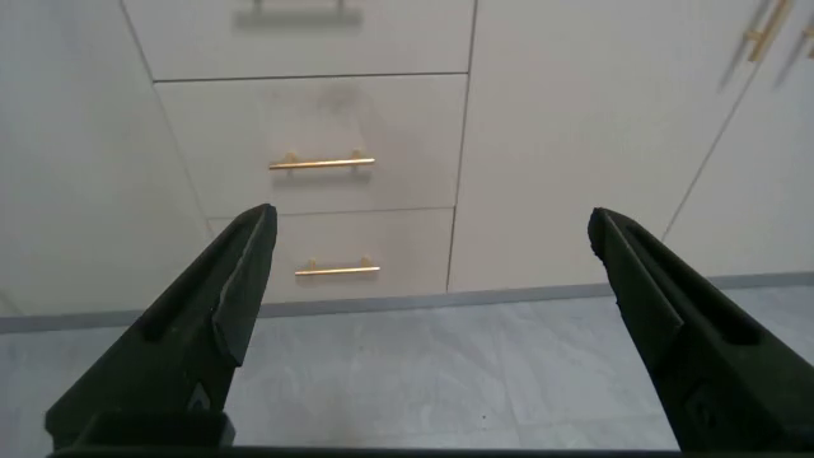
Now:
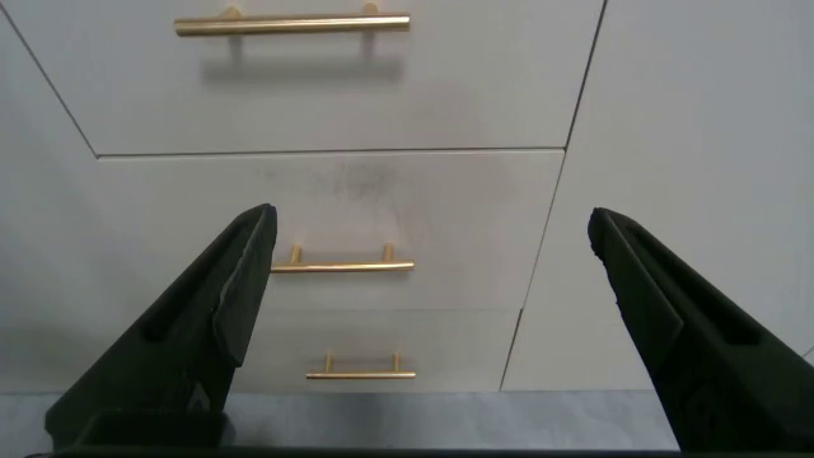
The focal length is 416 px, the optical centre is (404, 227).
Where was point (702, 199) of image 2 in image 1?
[559, 111]
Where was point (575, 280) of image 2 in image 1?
[488, 181]
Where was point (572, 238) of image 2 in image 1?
[481, 144]
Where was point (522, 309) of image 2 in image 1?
[455, 207]
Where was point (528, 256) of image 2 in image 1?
[452, 160]
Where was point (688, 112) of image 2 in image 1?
[535, 47]
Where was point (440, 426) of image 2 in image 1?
[402, 330]
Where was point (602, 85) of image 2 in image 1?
[480, 29]
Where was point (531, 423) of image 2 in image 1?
[473, 322]
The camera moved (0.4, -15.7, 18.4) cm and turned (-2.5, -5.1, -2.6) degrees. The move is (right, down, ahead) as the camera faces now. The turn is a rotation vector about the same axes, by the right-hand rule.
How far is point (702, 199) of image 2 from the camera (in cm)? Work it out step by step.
Same point in image 1: (559, 111)
Lens distortion: small
Corrected for the turn = (559, 111) rotated by (2.5, 5.1, 2.6) degrees = (611, 95)
Parallax in y = 95 - 199 = -104 px
Pixels from centre = 95 - 227 = -132 px
Depth = (focal length × move down - pixels from centre × move ahead) / parallax = (416 × (-15.7) - (-132) × 18.4) / (-104) = (-6531.2 - (-2428.8)) / (-104) = -4102.4 / (-104) = 39.4 cm
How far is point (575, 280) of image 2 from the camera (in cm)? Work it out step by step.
Same point in image 1: (488, 181)
Lens distortion: small
Corrected for the turn = (488, 181) rotated by (2.5, 5.1, 2.6) degrees = (530, 166)
Parallax in y = 166 - 280 = -114 px
Pixels from centre = 166 - 227 = -61 px
Depth = (focal length × move down - pixels from centre × move ahead) / parallax = (416 × (-15.7) - (-61) × 18.4) / (-114) = (-6531.2 - (-1122.4)) / (-114) = -5408.8 / (-114) = 47.4 cm
